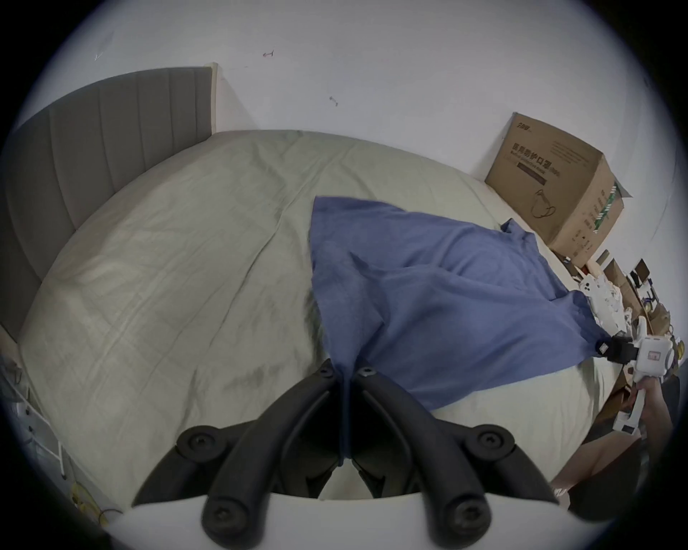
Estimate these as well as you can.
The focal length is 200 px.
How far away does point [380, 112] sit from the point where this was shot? 0.740 m
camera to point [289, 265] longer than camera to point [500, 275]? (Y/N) N
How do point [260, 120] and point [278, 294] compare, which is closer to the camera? point [278, 294]
